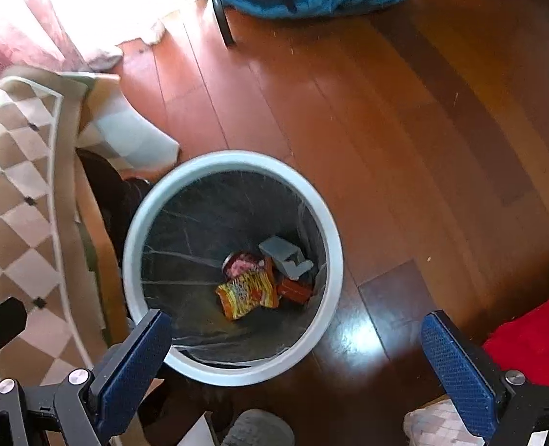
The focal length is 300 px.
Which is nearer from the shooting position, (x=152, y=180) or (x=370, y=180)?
(x=370, y=180)

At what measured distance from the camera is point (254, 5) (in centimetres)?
63.2

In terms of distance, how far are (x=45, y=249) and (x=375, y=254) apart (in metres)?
0.520

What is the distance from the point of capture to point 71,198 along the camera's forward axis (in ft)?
1.130

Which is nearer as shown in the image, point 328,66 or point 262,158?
point 262,158

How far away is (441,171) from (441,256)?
0.178 metres

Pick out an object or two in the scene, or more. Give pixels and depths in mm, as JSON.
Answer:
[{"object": "white-rimmed trash bin", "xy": [136, 227], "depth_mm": 330}, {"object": "orange snack packet", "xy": [248, 287], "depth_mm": 475}, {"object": "grey carton", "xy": [285, 259], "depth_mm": 435}]

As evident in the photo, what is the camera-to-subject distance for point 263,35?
0.722 metres

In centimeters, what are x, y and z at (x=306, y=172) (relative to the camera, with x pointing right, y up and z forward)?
(6.3, 10.1, 59.8)

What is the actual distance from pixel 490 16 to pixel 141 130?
3.644 ft

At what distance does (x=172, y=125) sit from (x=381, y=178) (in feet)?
1.662

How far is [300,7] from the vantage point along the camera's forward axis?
60.9 centimetres

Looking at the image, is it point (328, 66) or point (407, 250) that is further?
point (328, 66)

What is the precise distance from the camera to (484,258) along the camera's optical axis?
1.601ft

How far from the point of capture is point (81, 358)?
0.242 meters

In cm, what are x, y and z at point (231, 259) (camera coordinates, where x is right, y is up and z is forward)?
(-7.5, -6.2, 51.6)

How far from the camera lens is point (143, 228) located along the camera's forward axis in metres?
0.335

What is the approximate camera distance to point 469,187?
0.527 m
